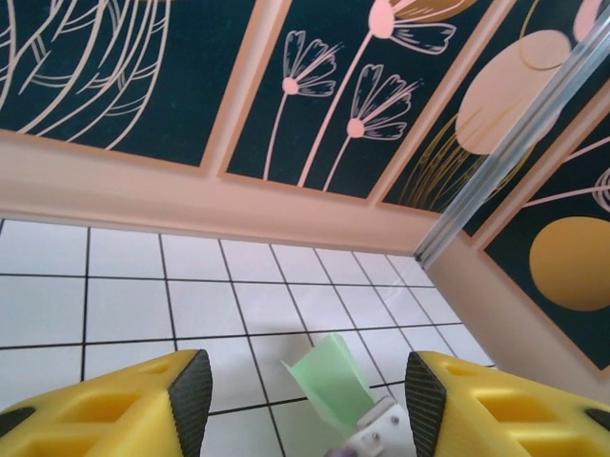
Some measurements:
Q1. How far should I advance the hand so its fingertips are level with the green paper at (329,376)? Tell me briefly.
A1. 0.239 m along the approach axis.

Q2. Relative to the gripper's current aim, how far over and up or down is the green paper? Tell me briefly.
A2. I'd say 0.027 m to the right and 0.265 m down.

